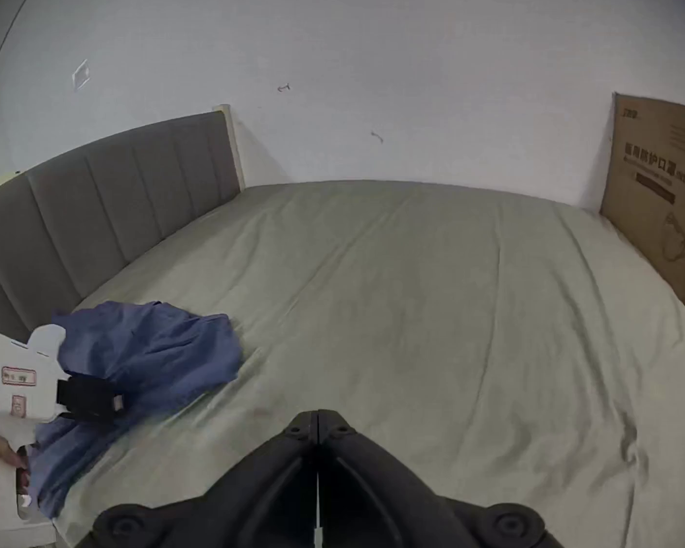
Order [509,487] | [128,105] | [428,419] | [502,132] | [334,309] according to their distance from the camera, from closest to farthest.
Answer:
[509,487], [428,419], [334,309], [502,132], [128,105]

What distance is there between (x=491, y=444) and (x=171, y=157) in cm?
99.2

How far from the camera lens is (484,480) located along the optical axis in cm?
17.2

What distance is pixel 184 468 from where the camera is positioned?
0.617 ft

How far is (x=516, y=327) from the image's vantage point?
0.322 m

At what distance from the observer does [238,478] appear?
0.186 feet

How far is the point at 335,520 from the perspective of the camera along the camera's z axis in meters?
0.069

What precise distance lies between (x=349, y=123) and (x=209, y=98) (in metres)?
0.622

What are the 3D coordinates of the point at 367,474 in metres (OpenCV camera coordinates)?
(0.008, 0.054, 0.062)

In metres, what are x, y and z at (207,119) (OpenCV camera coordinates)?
(-0.477, -0.584, 0.838)

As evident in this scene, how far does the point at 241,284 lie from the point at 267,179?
0.801m

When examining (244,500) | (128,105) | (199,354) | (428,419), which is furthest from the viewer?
(128,105)

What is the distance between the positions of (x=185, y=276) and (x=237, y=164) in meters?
0.745

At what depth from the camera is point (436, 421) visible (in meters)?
0.229

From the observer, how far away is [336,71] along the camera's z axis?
817 millimetres

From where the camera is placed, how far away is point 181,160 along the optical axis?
0.751 meters

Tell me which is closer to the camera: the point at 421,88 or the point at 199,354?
the point at 199,354

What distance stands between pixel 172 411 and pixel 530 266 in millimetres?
599

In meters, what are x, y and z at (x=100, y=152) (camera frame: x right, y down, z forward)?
(-0.588, -0.327, 0.468)

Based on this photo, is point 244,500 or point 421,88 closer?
point 244,500

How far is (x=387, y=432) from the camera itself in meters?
0.224

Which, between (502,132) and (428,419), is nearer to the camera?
(428,419)

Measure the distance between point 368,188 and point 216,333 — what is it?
70.4cm
